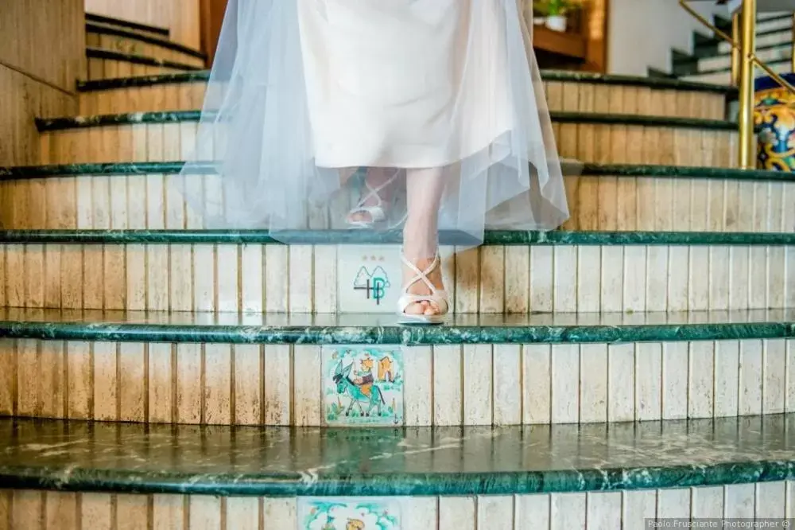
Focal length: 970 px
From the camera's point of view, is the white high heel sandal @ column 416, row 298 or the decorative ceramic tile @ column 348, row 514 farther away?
white high heel sandal

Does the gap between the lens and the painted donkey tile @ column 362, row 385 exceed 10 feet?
Nope

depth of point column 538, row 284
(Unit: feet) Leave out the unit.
6.5

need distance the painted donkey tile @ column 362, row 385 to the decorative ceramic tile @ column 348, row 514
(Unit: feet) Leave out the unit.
0.9

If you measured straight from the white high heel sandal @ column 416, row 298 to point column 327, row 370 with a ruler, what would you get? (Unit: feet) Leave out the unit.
0.7

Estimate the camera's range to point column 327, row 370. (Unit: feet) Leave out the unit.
5.8

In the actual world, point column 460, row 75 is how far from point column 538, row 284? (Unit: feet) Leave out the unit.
1.5

